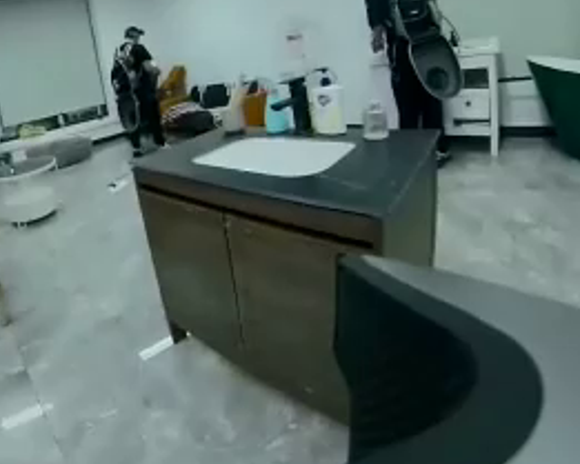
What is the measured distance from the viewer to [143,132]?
3730 mm

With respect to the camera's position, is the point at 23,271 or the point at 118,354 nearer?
the point at 118,354

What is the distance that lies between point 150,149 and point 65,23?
2531mm

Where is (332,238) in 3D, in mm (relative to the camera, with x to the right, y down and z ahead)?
(81, 14, 703)

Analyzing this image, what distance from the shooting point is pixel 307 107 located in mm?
1068

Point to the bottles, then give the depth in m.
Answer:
(327, 112), 1.002 m

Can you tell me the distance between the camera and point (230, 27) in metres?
3.833

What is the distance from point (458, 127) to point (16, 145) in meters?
5.027

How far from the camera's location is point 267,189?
0.739 metres

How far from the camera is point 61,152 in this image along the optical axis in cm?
347.7

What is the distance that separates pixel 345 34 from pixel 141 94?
246.3cm

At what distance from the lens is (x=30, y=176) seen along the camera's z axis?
2.146 meters

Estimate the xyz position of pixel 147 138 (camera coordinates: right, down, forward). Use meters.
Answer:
(-1.757, -1.111, 3.898)

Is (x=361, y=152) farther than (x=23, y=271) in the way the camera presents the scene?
No

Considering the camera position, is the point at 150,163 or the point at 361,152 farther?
the point at 150,163

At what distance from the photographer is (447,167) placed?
101.61 inches

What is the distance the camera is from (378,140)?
3.090 ft

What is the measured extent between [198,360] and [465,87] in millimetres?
2559
